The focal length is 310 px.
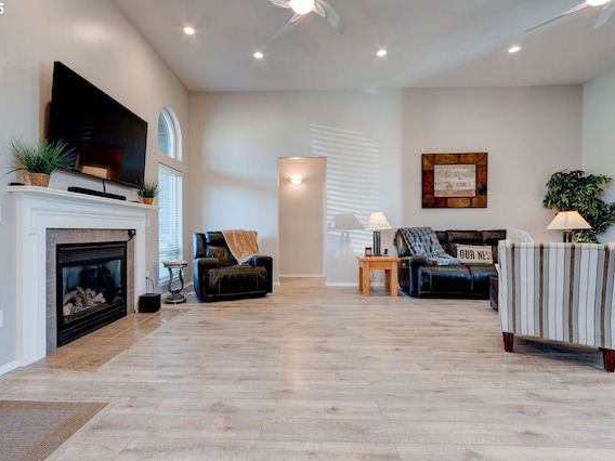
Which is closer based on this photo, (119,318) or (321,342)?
(321,342)

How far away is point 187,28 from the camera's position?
142 inches

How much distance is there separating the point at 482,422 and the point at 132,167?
3.70 m

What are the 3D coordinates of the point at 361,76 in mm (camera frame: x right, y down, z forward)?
(834, -2414, 4863)

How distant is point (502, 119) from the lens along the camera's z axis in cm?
534

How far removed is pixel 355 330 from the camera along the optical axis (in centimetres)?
293

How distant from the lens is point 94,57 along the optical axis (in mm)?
2950

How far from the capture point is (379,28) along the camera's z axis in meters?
3.65

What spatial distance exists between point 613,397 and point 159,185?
495 centimetres

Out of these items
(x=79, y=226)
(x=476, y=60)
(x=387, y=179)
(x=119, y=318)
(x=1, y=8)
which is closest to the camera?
(x=1, y=8)

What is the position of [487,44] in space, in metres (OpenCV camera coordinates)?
(2.32, -2.39, 4.04)

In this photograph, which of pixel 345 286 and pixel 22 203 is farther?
pixel 345 286

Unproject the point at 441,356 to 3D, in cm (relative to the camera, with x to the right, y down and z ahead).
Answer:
(100, 94, 233)

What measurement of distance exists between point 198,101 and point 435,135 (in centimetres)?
418

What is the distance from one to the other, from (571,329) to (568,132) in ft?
15.3

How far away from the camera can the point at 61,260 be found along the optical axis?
2.48 meters

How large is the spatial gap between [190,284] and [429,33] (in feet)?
16.3

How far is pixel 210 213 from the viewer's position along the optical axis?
5.45 metres

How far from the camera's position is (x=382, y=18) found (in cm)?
346

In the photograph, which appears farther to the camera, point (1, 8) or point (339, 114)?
point (339, 114)

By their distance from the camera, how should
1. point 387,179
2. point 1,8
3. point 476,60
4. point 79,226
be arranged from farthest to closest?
point 387,179 → point 476,60 → point 79,226 → point 1,8

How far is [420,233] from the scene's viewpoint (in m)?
4.92

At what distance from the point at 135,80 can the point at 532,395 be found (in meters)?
4.71
